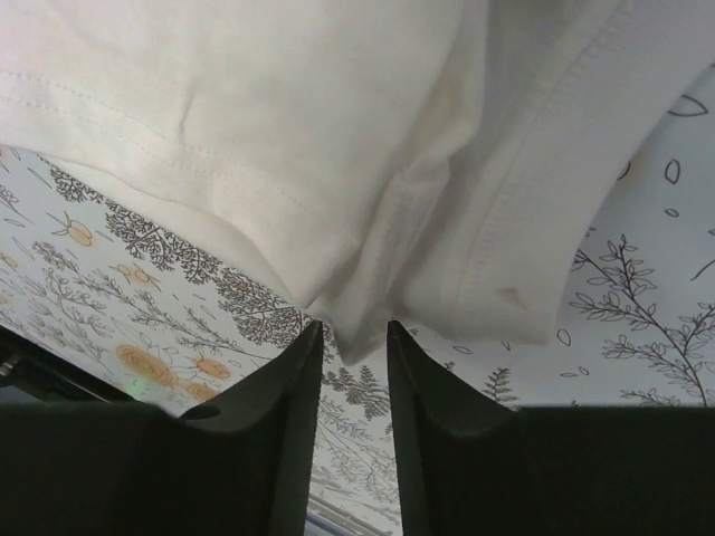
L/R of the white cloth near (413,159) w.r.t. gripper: right
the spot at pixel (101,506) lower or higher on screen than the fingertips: lower
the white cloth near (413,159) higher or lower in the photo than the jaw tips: higher
